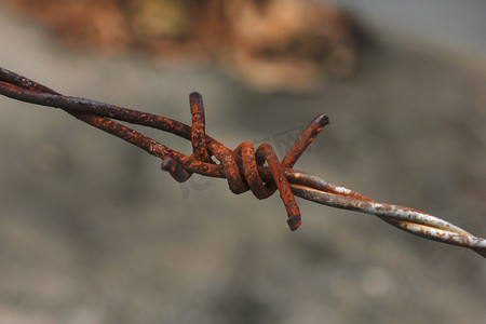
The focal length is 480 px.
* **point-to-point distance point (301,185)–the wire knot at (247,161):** 11 mm
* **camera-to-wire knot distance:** 86 mm
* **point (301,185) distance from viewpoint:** 87 mm
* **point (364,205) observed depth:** 83 mm
